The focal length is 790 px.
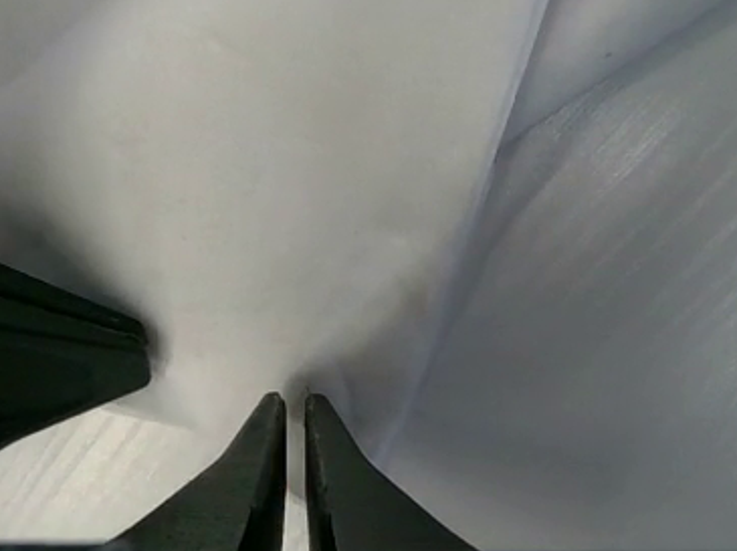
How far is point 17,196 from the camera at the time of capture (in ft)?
0.560

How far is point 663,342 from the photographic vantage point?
12.5 cm

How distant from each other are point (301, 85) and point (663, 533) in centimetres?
9.7

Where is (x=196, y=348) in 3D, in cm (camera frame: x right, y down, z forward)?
(-3.5, 1.5, 15.9)

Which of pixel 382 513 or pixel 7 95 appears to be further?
pixel 7 95

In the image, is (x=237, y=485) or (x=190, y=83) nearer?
(x=237, y=485)

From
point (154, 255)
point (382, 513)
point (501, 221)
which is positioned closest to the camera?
point (382, 513)

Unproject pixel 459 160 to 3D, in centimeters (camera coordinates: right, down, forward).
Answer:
(1.5, -1.9, 13.2)

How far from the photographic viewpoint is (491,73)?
0.128 meters

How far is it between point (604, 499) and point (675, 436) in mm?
16

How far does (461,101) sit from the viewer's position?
13.1cm

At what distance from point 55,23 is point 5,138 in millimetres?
28

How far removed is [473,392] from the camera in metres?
0.139

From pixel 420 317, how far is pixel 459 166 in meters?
0.027

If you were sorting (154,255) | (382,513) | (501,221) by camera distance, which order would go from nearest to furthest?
(382,513) < (501,221) < (154,255)

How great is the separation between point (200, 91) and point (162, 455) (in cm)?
7.9

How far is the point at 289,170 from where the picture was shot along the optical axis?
0.476ft

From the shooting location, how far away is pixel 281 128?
14.4 cm

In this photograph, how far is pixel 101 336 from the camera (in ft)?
0.478

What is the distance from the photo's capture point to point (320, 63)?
13.9cm

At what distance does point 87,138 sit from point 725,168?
0.386 ft

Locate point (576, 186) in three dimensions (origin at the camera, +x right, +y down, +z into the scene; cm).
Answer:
(3.2, -1.4, 12.7)

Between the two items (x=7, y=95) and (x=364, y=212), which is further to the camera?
(x=7, y=95)
